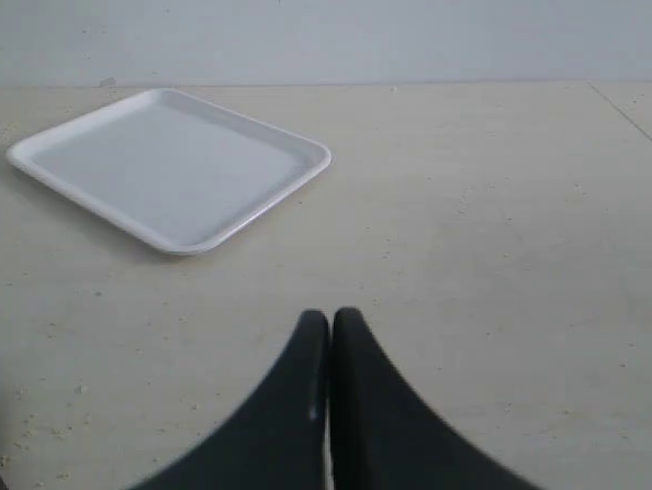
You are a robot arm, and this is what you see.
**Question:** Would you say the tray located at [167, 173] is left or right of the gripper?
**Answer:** Left

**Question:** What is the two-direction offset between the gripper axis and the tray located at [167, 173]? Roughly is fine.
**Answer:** 15 cm left; 8 cm down

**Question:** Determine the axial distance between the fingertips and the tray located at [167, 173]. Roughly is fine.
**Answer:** Approx. 37 cm

